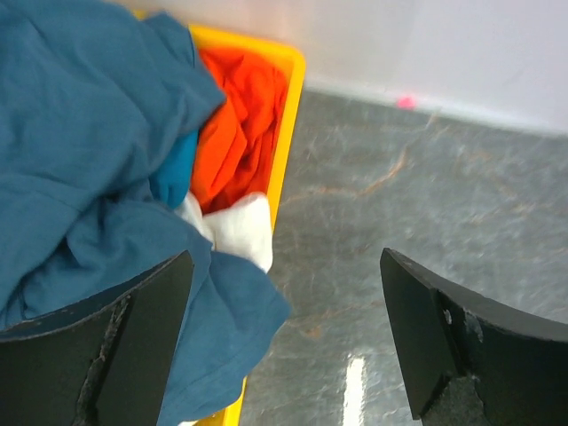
- hand lateral shift for the blue cloth near (103, 88) (mm; use signs: + is right): -129
- the blue cloth near (103, 88) depth value (mm): 242
- the bin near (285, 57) approach depth from the fingertips (mm): 246
